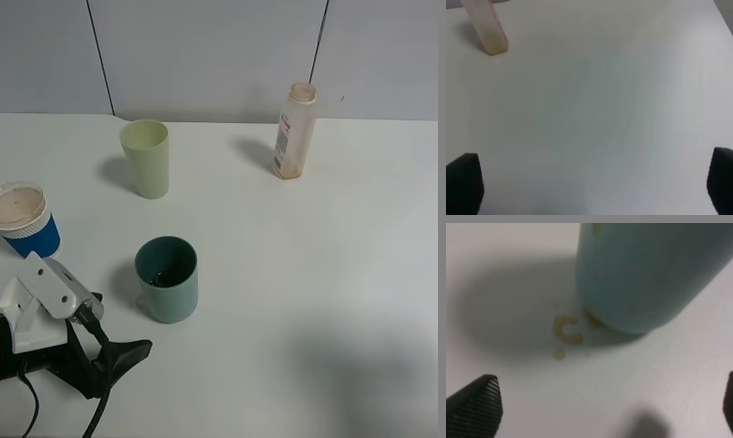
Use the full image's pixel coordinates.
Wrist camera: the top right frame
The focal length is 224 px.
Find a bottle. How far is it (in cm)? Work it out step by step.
Position in the image: (486, 27)
Edge pixels: (475, 30), (497, 18)
Size in pixels = √((497 - 475)² + (30 - 18)²) = 25 px
Actual size ≈ 3.6 cm
Distance from the camera = focal length × actual size / size in pixels = 224 × 3.6 / 25 = 32.3 cm
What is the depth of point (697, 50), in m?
0.358
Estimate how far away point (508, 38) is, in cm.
38.8
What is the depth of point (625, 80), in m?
0.327
